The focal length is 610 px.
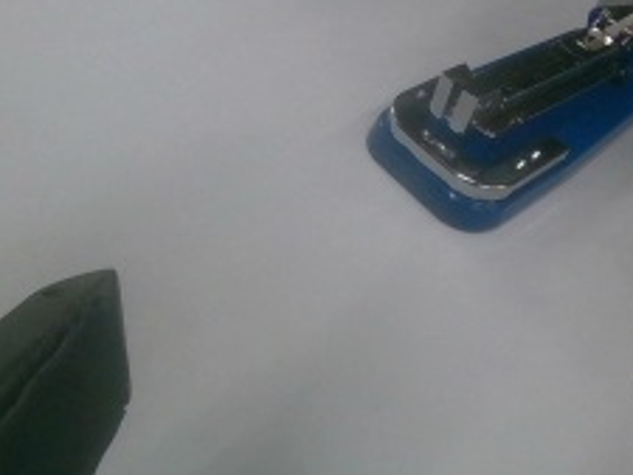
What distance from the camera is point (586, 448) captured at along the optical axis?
0.161 metres

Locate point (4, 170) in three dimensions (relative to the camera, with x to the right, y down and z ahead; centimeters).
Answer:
(-9.8, -2.1, 19.4)

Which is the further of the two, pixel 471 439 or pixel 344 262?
pixel 344 262

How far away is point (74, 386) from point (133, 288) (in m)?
0.098

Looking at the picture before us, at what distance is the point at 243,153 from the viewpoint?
213mm

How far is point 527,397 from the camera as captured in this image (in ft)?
0.551

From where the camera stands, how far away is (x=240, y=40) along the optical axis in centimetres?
25.2

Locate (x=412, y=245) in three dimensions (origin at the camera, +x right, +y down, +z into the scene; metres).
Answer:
(0.031, 0.003, 0.197)

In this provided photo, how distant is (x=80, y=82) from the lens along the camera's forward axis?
224mm

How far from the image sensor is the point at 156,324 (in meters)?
0.167

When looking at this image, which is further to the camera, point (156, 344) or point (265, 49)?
point (265, 49)

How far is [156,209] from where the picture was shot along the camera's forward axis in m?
0.192

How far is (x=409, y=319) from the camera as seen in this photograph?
179 mm

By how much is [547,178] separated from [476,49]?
88 millimetres

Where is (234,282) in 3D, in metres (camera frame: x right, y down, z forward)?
(-0.024, 0.013, 0.179)

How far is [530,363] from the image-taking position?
174mm

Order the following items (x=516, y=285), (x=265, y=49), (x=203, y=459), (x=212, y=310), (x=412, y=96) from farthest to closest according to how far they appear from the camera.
(x=265, y=49), (x=412, y=96), (x=516, y=285), (x=212, y=310), (x=203, y=459)

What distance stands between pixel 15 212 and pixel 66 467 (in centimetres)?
13.0

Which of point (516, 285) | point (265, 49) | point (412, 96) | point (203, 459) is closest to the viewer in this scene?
point (203, 459)

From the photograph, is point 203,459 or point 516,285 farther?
point 516,285

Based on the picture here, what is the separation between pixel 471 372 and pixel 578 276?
5.6cm

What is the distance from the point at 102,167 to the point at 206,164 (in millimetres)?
33

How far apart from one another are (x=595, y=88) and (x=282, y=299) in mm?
151
